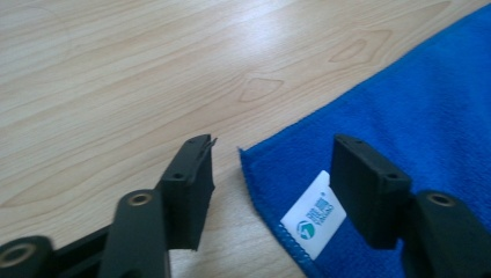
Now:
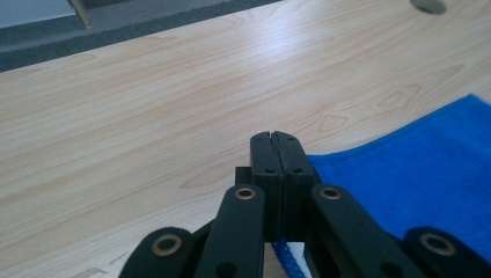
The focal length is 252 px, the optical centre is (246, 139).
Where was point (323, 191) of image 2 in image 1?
on the gripper
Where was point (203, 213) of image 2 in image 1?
hidden
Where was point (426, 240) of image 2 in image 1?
on the gripper
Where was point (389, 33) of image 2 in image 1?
out of view
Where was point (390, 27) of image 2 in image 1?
out of view
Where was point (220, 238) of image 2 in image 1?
on the gripper
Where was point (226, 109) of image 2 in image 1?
[104, 82]
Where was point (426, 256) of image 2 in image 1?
on the gripper
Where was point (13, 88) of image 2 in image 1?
out of view
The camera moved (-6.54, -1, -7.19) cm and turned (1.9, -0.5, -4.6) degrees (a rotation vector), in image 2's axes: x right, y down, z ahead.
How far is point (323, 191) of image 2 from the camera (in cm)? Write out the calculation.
Match in image 1: it moves with the camera, so can't triangulate
Depth ≈ 7.5 cm
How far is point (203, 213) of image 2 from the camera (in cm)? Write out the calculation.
Match in image 1: hidden, so can't triangulate
Depth ≈ 17.8 cm
